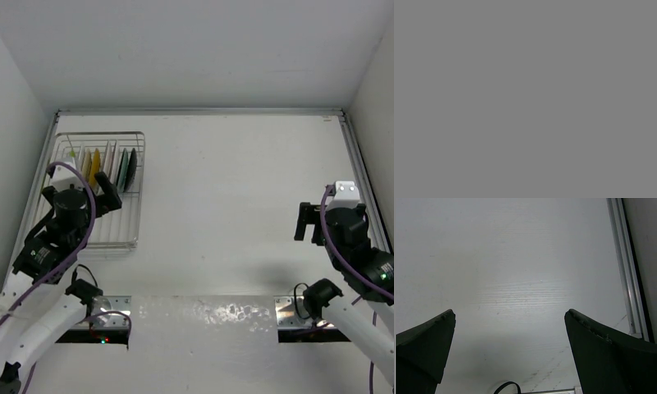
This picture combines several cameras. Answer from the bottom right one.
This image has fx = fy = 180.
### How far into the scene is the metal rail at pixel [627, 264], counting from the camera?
That's 396 millimeters.

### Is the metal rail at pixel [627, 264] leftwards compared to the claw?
no

